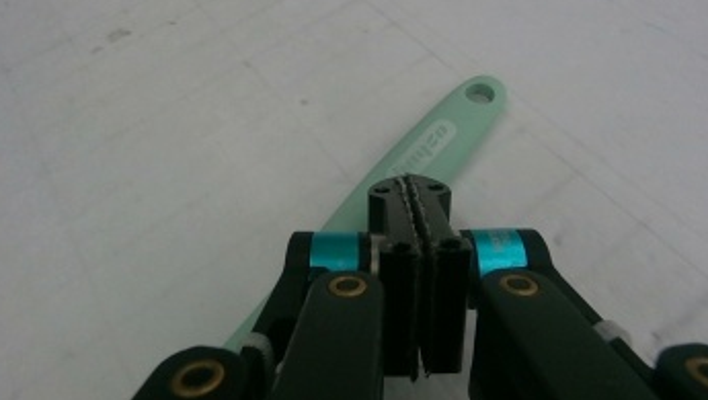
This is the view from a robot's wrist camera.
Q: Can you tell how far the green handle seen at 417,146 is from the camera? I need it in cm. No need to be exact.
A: The camera is 11 cm from the green handle seen at 417,146.
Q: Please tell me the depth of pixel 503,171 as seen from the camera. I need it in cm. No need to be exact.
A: Roughly 12 cm.
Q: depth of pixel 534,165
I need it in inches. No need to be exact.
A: It's about 5 in away.
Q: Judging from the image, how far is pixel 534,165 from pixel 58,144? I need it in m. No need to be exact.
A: About 0.14 m.
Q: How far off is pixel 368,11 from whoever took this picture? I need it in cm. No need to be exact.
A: 16 cm, roughly.
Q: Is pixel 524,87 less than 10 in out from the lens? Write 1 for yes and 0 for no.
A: 1
